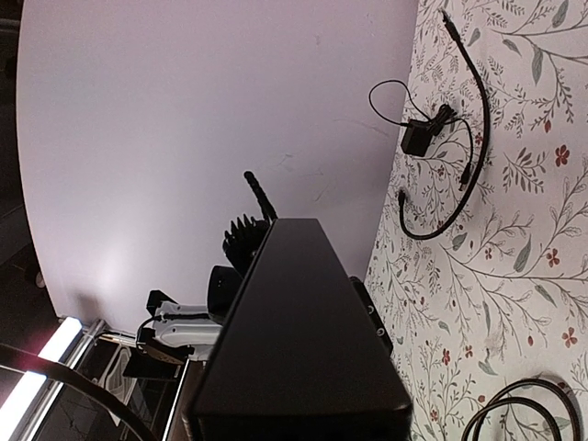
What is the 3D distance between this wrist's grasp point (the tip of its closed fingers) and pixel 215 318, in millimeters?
239

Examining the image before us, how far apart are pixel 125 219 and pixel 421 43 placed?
0.736 m

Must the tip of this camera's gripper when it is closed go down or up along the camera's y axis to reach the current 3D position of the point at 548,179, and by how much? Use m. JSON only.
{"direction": "up", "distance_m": 0.084}

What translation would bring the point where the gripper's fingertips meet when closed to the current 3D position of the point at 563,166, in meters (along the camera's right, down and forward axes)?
(0.205, -0.092, 0.084)

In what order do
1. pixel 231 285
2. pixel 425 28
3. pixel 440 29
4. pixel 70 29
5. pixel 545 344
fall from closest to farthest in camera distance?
pixel 545 344 → pixel 231 285 → pixel 440 29 → pixel 425 28 → pixel 70 29

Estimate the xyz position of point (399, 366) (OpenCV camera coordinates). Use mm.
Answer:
(160, 227, 429)

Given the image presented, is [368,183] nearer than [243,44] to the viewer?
No

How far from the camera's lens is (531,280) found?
0.670 feet

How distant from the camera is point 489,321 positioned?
25.0 centimetres

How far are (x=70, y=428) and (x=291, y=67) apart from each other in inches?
190.38

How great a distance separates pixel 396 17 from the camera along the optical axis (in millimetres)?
522

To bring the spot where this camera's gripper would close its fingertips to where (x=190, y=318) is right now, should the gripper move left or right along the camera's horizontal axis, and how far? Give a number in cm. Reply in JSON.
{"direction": "left", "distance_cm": 14.7}

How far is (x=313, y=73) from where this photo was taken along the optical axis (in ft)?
1.872

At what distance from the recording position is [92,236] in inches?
27.55

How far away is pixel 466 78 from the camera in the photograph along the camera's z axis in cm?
32.3

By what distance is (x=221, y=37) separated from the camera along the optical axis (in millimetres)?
535

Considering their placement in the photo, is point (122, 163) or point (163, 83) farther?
point (122, 163)

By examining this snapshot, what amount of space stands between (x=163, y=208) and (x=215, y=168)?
0.524ft

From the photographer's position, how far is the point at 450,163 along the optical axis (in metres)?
0.363

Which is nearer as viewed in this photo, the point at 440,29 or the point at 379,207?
the point at 440,29

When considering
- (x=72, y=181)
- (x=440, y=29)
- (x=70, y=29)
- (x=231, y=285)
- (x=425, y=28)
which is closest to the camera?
(x=231, y=285)

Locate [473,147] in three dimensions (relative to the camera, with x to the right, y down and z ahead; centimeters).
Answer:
(19.8, -7.9, 30.4)

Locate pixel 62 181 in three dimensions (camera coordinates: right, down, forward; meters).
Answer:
(-0.589, -0.095, 0.637)

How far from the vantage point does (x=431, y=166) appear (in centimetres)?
41.9

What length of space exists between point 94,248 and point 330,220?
0.617 metres

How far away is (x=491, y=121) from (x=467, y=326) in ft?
0.717

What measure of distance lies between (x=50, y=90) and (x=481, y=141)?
2.804ft
